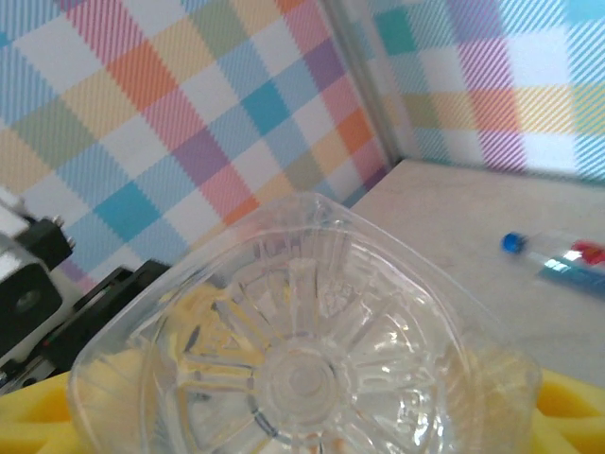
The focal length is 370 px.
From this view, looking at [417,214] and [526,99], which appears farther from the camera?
[417,214]

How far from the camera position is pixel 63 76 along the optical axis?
0.59 metres

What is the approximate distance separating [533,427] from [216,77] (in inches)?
29.74

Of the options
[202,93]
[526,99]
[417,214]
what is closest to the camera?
[526,99]

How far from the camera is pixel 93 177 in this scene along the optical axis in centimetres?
64.9

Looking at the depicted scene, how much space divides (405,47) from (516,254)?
1.484 ft

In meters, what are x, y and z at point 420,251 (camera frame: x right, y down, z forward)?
(0.223, 0.041, 0.677)

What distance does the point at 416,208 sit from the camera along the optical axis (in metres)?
0.77

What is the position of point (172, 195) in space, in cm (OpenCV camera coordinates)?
(-24.6, -6.5, 72.8)

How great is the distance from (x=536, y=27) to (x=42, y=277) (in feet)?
2.20

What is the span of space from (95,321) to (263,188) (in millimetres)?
652

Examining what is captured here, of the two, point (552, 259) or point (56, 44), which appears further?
point (56, 44)

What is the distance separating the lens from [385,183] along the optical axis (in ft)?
2.95

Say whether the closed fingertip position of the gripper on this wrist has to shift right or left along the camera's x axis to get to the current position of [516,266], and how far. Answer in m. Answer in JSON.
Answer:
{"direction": "right", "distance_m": 0.329}

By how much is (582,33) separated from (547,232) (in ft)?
0.92

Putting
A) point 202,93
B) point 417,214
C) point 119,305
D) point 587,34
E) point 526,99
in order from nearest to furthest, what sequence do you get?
point 119,305 < point 587,34 < point 526,99 < point 202,93 < point 417,214

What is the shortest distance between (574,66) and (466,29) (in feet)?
0.57

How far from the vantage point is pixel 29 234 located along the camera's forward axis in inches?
5.77

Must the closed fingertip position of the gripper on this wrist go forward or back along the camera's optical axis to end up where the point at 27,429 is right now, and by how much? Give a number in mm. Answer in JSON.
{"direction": "back", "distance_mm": 35}

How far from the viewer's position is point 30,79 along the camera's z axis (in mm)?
572

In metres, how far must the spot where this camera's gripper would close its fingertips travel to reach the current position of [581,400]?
0.06

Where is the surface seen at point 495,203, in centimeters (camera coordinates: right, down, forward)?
(36.2, -4.5, 67.5)

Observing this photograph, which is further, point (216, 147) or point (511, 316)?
point (216, 147)

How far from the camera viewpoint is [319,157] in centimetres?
88.1

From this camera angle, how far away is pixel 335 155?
0.91 meters

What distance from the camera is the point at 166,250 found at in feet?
2.46

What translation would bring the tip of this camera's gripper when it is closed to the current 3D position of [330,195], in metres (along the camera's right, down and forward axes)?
(0.079, -0.118, 0.838)
